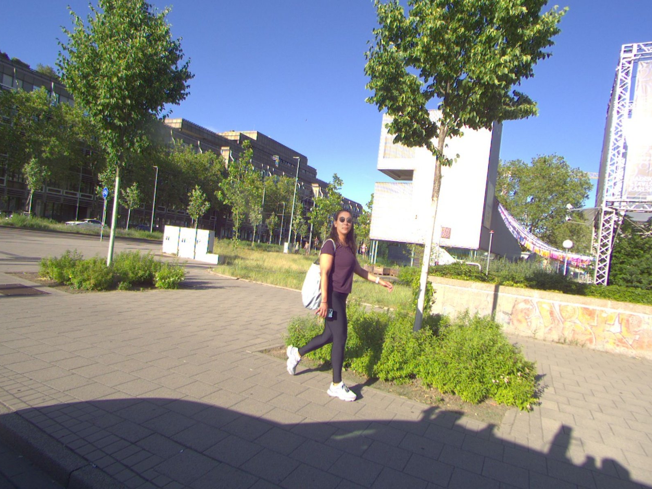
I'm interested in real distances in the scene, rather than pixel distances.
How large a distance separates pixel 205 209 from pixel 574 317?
129ft

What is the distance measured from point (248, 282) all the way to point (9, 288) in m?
5.62

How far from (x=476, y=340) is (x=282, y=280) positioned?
7.37m

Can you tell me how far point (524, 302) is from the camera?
8.07 metres

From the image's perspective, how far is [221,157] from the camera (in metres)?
80.6

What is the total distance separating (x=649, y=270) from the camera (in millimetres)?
13224

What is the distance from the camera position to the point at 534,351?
6.75 metres

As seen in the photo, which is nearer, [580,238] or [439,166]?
[439,166]

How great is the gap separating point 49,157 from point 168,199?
23959 mm

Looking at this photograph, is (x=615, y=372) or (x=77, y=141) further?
(x=77, y=141)

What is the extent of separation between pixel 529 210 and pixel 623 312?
65.3 meters

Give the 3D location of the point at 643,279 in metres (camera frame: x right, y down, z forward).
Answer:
(10.16, 1.08, 12.60)

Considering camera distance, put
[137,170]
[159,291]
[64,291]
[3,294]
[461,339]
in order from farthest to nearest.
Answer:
[137,170]
[159,291]
[64,291]
[3,294]
[461,339]

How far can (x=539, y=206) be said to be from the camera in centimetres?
7221

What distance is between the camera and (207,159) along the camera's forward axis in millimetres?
79363

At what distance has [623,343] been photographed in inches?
284

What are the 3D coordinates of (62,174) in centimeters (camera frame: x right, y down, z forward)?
(-3455, -884, 5392)

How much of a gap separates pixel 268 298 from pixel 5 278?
17.2ft

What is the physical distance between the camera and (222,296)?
8.73m

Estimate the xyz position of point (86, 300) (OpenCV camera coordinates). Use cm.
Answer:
(-410, 92, 696)

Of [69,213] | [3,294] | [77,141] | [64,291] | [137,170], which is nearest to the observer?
[3,294]

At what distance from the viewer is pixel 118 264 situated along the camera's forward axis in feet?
32.8

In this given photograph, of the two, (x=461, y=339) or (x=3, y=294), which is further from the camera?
(x=3, y=294)
